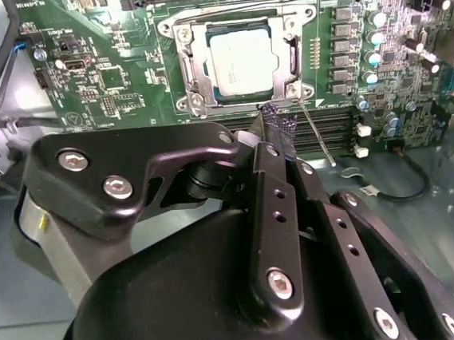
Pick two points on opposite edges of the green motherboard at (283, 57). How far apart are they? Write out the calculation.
Actual size ≈ 28.1 cm
Edges: (30, 57), (434, 57)
Size in pixels = 434 - 30 = 404 px
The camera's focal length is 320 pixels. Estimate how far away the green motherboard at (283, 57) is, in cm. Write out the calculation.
Depth = focal length × actual size / size in pixels = 320 × 28.1 / 404 = 22.3 cm
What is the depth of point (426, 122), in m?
0.26
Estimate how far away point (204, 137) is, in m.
0.10
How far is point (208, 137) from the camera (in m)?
0.11
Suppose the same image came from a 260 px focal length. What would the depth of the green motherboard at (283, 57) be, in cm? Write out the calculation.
Depth = focal length × actual size / size in pixels = 260 × 28.1 / 404 = 18.1 cm
